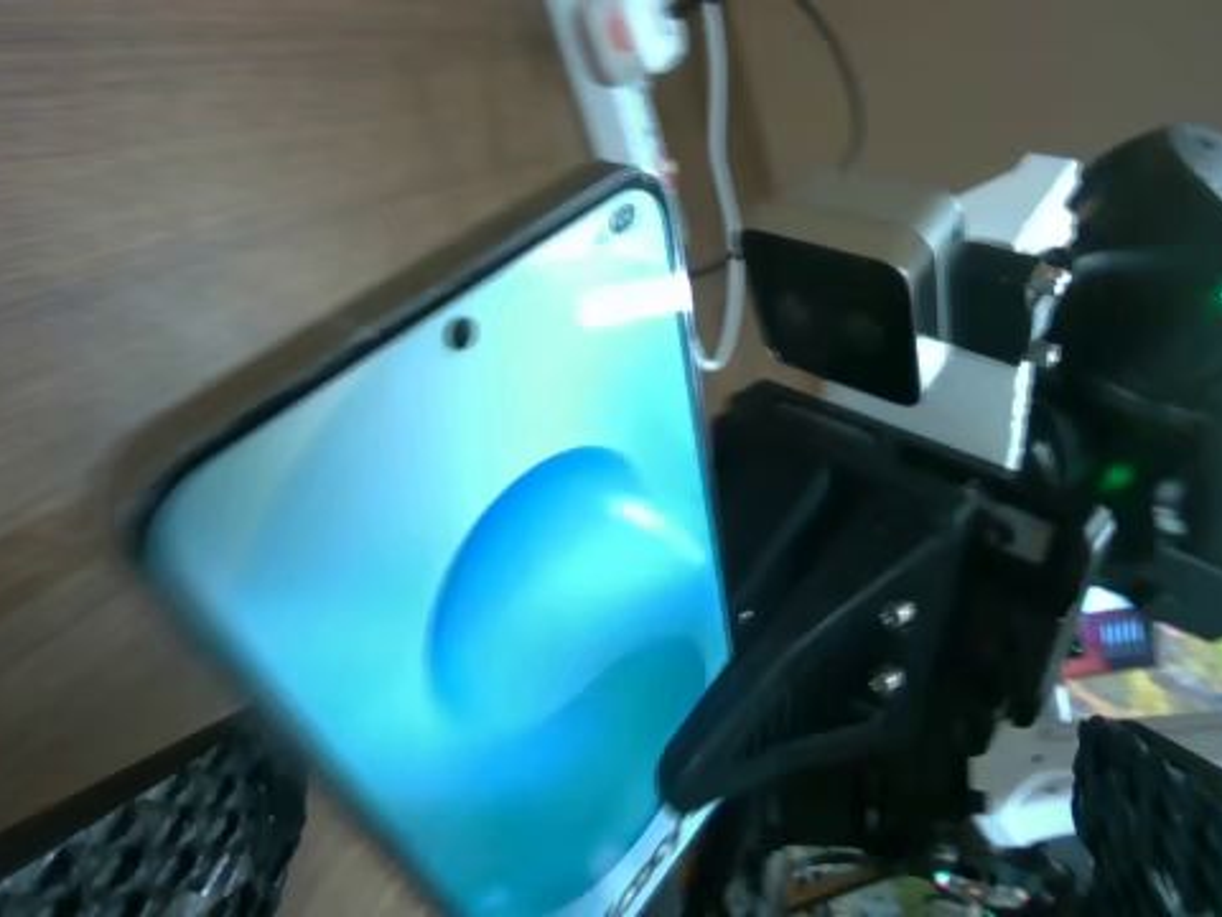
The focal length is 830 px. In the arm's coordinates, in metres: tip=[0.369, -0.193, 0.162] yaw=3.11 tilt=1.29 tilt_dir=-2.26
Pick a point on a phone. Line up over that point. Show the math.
Phone: pixel (418, 531)
Spot straight below the gripper: (470, 758)
Error right in the image ≈ -0.028 m
Error up in the image ≈ 0.020 m
Image right, in the arm's axes = (cos(yaw), sin(yaw)) = (cos(3.11), sin(3.11)) = (-1.000, 0.032)
Image up, in the arm's axes = (-sin(yaw), cos(yaw)) = (-0.032, -1.000)
Move = error right × image right + error up × image up = -0.028 × (-1.000, 0.032) + 0.020 × (-0.032, -1.000) = (0.027, -0.021) m
Goal = tip + move = (0.369, -0.193) + (0.027, -0.021) = (0.396, -0.214) m
Length of the move = √(0.027² + (-0.021)²) = 0.034 m
Lined up before moving (within 0.02 m)? 0.034 ≥ 0.02, so no
